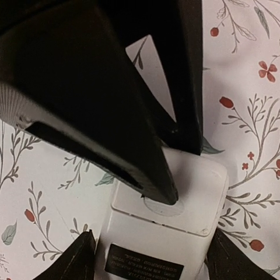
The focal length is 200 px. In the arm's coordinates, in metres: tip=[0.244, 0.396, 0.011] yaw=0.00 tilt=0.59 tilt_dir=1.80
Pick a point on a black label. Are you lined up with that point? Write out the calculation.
Black label: at (144, 264)
Spot straight below the gripper: (151, 241)
Offset right in the image ≈ -0.002 m
Offset up in the image ≈ -0.008 m
Image right, in the arm's axes = (cos(yaw), sin(yaw)) = (cos(0.00), sin(0.00)) = (1.000, 0.000)
Image up, in the arm's axes = (-sin(yaw), cos(yaw)) = (0.000, 1.000)
Move = offset right * image right + offset up * image up = -0.002 * (1.000, 0.000) + (-0.008) * (0.000, 1.000) = (-0.002, -0.008) m
New position = tip + move = (0.244, 0.396) + (-0.002, -0.008) = (0.242, 0.388) m
Distance to move = sqrt((-0.002)^2 + (-0.008)^2) = 0.008 m
Lined up (within 0.02 m)? 0.008 < 0.02, so yes
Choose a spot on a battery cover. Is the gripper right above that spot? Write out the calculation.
Battery cover: at (194, 187)
Spot straight below the gripper: (151, 241)
Offset right in the image ≈ 0.021 m
Offset up in the image ≈ 0.030 m
Image right, in the arm's axes = (cos(yaw), sin(yaw)) = (cos(0.00), sin(0.00)) = (1.000, 0.000)
Image up, in the arm's axes = (-sin(yaw), cos(yaw)) = (0.000, 1.000)
Move = offset right * image right + offset up * image up = 0.021 * (1.000, 0.000) + 0.030 * (0.000, 1.000) = (0.021, 0.030) m
New position = tip + move = (0.244, 0.396) + (0.021, 0.030) = (0.265, 0.426) m
Distance to move = sqrt(0.021^2 + 0.030^2) = 0.037 m
Lined up (within 0.02 m)? 0.037 >= 0.02, so no
